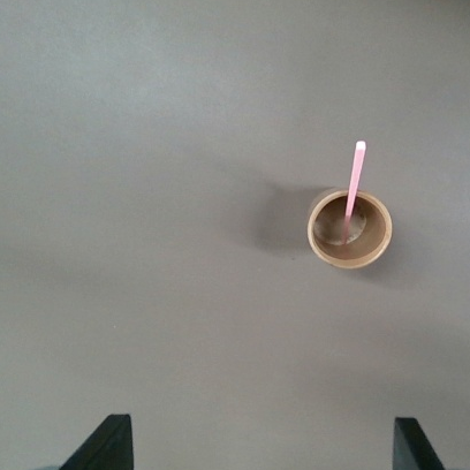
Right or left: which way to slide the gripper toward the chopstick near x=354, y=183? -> Right
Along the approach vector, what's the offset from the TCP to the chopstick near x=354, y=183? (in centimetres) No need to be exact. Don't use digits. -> Twenty-five centimetres
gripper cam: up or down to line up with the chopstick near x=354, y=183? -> Up
